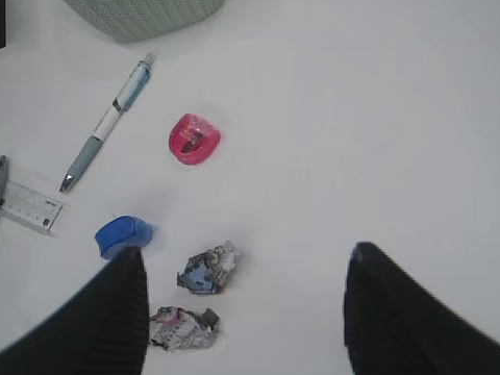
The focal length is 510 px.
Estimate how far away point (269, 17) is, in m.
0.477
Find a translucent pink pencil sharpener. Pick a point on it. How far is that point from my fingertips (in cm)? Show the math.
Where the fingertips would meet: at (242, 259), depth ≈ 12.1 cm
Translucent pink pencil sharpener: at (194, 138), depth ≈ 42.9 cm
Forward = object depth − fingertip depth = 42.9 − 12.1 = 30.8 cm
Right of the fingertips ≈ -4.4 cm
Down from the fingertips ≈ -3.7 cm
Distance = √(forward² + right² + down²) = √(30.8² + (-4.4)² + (-3.7)²) = 31.3 cm
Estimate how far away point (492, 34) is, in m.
0.422
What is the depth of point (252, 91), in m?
0.451
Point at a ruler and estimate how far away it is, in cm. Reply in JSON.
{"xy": [27, 207], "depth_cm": 45.4}
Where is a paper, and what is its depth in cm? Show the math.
Position in the image: (207, 271)
Opposite edges: (179, 286), (235, 261)
Span in the image = √((235 − 179)² + (286 − 261)²) = 61 px
True span ≈ 4.9 cm
Depth = focal length × true span ÷ span in the image = 510 × 4.9 ÷ 61 = 41.0 cm
